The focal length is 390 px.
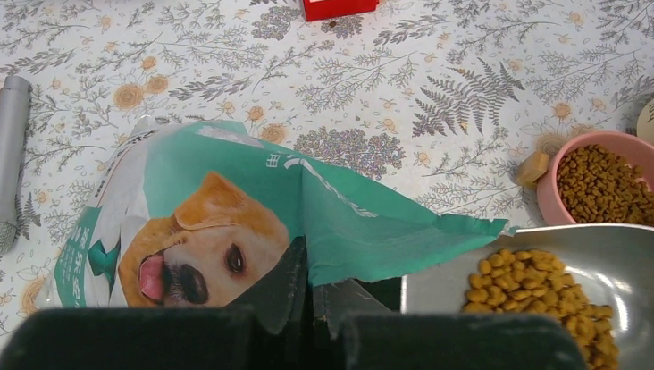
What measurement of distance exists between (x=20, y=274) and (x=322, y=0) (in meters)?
0.49

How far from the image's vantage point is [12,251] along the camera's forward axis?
431 mm

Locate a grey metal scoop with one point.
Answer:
(645,265)

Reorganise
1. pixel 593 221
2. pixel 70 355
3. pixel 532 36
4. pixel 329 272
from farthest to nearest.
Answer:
pixel 532 36
pixel 593 221
pixel 329 272
pixel 70 355

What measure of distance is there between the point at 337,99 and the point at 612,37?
0.37m

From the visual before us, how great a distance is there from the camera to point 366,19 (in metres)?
0.53

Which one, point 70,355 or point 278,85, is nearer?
point 70,355

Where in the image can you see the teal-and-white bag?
(230, 185)

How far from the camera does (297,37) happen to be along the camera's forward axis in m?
0.53

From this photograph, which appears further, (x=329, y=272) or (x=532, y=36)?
(x=532, y=36)

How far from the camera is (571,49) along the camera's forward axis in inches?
19.96

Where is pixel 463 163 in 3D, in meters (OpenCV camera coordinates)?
(0.159, -0.025, 0.455)

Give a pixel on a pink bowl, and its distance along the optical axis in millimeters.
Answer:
(549, 187), 391 millimeters

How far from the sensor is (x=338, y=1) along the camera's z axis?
0.51 meters

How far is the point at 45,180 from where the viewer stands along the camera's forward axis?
0.46 meters

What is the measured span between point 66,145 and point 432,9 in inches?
20.35

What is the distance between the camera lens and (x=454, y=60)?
0.51 metres

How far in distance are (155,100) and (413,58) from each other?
0.34m

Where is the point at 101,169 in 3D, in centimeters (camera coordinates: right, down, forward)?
(-27.9, -1.9, 46.4)

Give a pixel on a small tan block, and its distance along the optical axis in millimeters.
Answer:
(532, 168), 410 millimeters

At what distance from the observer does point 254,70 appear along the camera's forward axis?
510 millimetres
